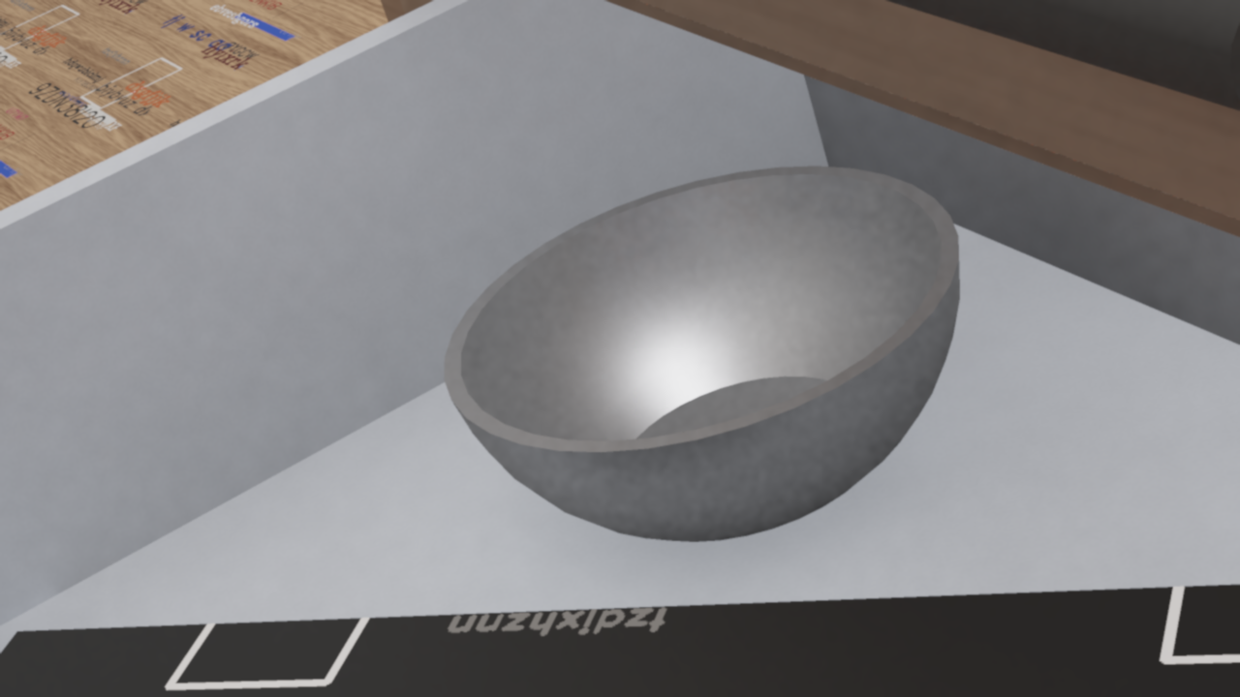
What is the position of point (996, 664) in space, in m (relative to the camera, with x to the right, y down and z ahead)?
(0.047, 0.039, 0.301)

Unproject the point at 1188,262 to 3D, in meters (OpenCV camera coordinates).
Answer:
(0.098, -0.015, 0.419)

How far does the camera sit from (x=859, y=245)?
436mm

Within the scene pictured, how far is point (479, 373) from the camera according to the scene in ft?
1.385

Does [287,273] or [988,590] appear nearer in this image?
[988,590]

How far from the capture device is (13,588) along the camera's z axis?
0.454 meters

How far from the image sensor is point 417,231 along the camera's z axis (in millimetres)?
474

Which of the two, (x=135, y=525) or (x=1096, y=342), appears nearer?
(x=1096, y=342)

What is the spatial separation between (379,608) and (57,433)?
2.89 inches

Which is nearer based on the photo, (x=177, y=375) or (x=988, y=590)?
(x=988, y=590)

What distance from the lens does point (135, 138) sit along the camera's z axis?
1291 mm

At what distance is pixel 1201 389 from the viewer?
0.409m

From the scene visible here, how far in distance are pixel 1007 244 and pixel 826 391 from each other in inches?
4.29

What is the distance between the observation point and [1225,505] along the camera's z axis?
1.246ft

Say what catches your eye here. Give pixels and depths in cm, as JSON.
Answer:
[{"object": "bowl", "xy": [714, 348], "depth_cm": 44.9}]

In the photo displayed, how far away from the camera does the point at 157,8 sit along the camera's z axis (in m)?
1.471

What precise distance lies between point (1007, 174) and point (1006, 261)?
0.018m

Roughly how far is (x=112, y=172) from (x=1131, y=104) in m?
0.234
